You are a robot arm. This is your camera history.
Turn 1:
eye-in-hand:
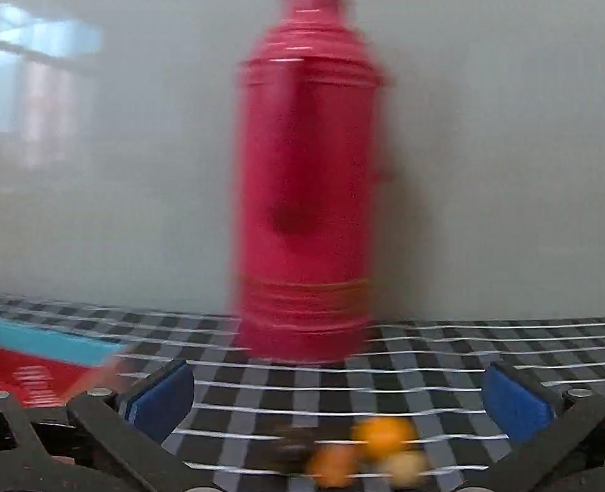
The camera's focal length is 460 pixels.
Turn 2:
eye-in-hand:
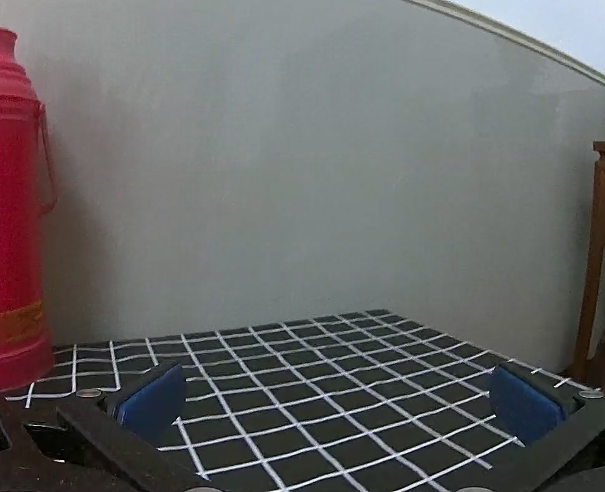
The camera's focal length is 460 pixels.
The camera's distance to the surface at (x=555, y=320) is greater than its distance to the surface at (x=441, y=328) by 18.3 cm.
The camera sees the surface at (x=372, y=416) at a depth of 38.3 cm.
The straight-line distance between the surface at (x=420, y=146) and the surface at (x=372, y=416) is 49.6 cm.
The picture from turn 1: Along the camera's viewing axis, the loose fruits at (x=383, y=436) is 26.5 cm out.
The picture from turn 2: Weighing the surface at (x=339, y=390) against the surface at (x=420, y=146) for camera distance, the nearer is the surface at (x=339, y=390).
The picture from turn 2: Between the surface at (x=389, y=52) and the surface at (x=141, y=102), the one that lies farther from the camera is the surface at (x=389, y=52).
